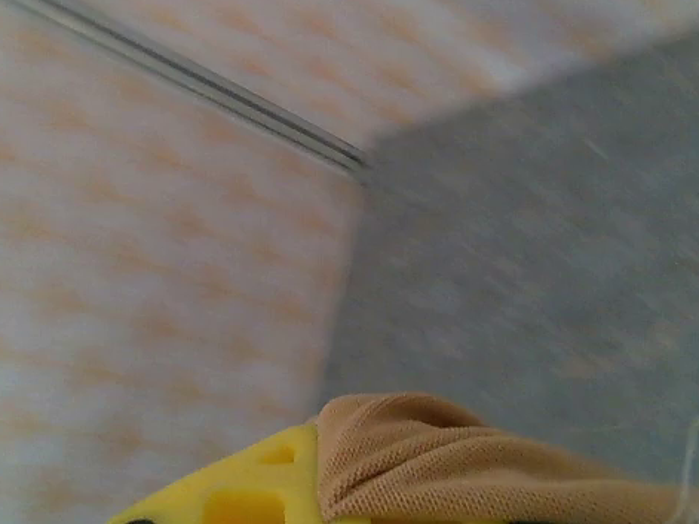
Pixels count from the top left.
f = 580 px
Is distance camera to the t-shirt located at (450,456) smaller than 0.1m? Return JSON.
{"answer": true}
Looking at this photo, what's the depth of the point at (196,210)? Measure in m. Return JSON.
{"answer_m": 0.782}
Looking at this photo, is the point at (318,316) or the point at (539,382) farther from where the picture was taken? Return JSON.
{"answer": "point at (318,316)"}
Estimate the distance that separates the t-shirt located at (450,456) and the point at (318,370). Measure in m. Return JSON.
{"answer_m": 0.727}
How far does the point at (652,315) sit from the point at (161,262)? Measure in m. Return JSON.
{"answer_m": 0.562}
